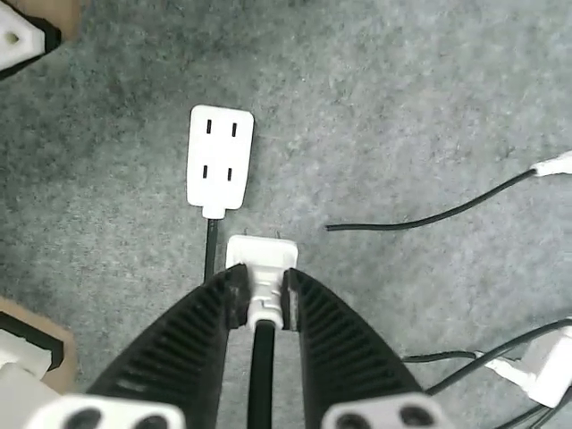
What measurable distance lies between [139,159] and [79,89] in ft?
0.138

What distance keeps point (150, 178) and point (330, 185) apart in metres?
0.099

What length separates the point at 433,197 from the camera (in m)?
0.243

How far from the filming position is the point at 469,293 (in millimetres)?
273

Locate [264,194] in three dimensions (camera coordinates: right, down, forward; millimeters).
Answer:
(-17, -12, 228)

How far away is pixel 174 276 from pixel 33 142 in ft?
0.329

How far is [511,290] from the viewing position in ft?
0.908

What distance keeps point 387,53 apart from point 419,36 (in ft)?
0.060

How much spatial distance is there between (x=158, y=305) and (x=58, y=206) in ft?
0.257

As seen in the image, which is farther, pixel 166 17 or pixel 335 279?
pixel 335 279

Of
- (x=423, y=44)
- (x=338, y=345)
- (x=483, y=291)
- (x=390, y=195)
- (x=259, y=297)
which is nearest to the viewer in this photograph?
(x=338, y=345)

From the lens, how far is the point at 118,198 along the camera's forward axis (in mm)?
217

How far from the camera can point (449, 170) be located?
0.237 metres

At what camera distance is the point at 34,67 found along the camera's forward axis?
19.0 centimetres

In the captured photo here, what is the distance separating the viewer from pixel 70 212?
21.6 cm

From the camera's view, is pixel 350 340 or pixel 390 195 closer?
pixel 350 340

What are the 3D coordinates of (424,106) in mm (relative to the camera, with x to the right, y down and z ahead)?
(71, -59, 222)

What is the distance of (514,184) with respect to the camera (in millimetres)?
248

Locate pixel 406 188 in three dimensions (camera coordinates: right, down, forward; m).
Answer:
(0.066, -0.016, 0.239)

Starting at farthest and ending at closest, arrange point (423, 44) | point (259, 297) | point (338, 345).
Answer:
1. point (423, 44)
2. point (259, 297)
3. point (338, 345)

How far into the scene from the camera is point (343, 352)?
0.094 metres

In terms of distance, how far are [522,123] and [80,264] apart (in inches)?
10.39

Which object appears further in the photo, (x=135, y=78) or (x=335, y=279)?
(x=335, y=279)
